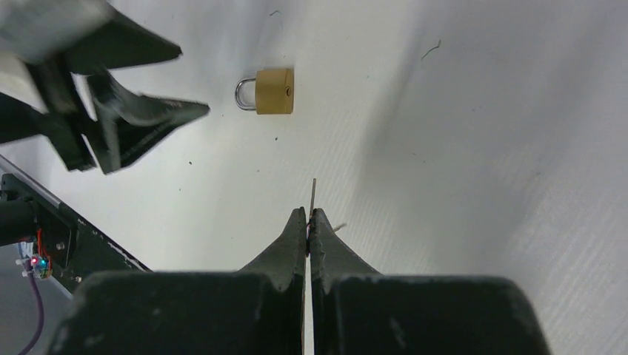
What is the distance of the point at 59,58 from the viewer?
0.148m

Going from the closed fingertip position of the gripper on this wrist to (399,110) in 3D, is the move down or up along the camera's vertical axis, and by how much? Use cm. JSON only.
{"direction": "up", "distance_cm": 6.7}

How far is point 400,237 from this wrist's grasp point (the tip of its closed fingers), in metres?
0.118

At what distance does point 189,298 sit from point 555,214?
0.232m

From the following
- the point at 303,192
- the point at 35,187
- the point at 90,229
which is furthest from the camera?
the point at 35,187

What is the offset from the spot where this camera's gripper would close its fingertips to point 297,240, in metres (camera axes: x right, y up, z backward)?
(-0.003, -0.003, 0.048)

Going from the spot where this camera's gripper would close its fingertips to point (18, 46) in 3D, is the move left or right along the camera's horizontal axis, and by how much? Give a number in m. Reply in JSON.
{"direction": "left", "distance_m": 0.121}

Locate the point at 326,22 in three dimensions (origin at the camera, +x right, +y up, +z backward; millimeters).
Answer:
(11, 124, -252)

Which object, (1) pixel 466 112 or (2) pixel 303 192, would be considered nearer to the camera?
(1) pixel 466 112

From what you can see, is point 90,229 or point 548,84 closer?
point 548,84

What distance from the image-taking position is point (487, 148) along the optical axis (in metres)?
0.210

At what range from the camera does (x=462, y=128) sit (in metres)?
0.216

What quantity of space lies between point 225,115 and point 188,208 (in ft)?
0.363

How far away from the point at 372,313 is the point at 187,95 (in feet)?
1.107

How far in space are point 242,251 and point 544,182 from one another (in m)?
0.251

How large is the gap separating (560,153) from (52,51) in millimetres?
274

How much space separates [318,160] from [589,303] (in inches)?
7.93

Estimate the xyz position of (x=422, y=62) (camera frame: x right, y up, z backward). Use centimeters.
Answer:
(7.7, 8.2, -22.3)

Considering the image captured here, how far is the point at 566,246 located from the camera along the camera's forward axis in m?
0.196

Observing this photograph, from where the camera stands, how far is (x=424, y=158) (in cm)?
22.9

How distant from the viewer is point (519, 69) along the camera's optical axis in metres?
0.199

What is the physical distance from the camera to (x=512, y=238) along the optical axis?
20.9cm

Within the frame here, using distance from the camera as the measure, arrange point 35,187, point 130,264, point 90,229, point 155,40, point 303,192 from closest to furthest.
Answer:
1. point 155,40
2. point 303,192
3. point 130,264
4. point 90,229
5. point 35,187

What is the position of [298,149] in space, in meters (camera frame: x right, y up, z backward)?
(-0.012, 0.025, -0.274)

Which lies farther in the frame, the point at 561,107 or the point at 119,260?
the point at 119,260

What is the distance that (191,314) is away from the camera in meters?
0.032

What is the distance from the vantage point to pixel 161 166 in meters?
0.353
